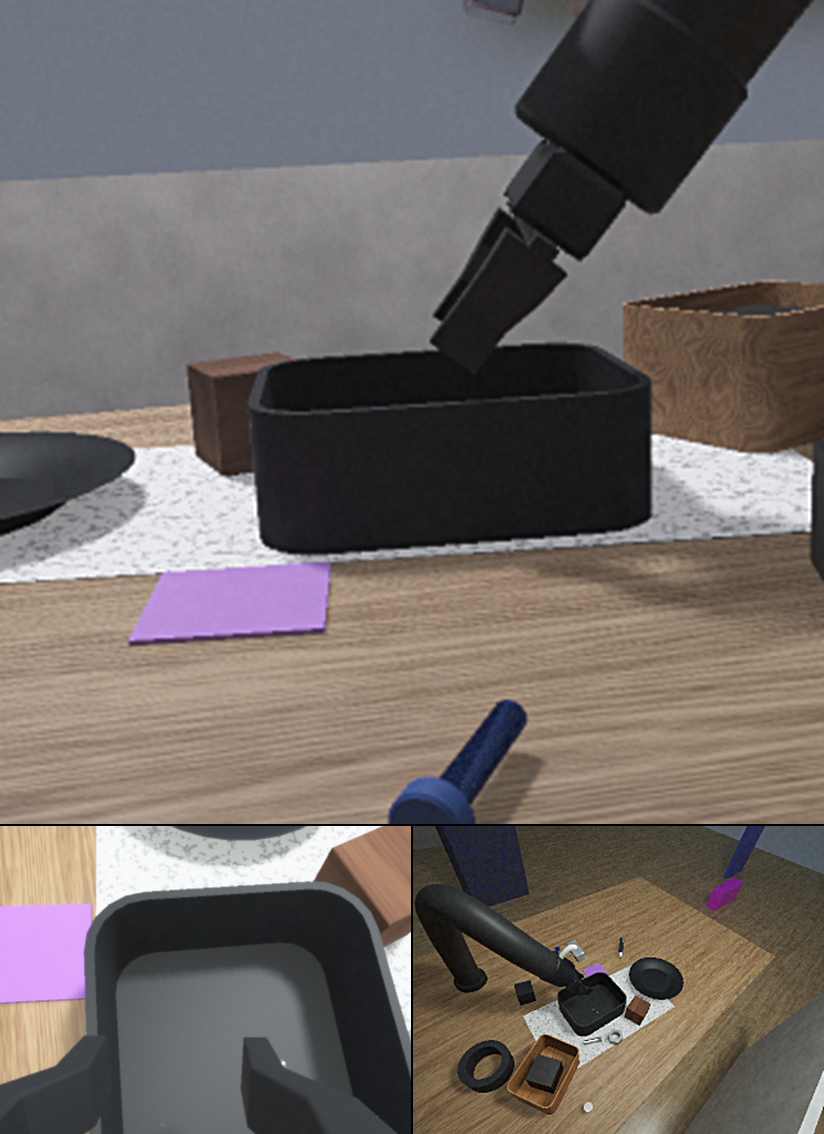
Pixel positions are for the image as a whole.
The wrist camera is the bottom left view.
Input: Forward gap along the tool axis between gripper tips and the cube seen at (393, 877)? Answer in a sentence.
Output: Along where the gripper points, the separation between its tips and the cube seen at (393, 877) is 93 mm.
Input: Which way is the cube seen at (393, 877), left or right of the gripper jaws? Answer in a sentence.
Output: Relative to my fingers, the cube seen at (393, 877) is on my right.
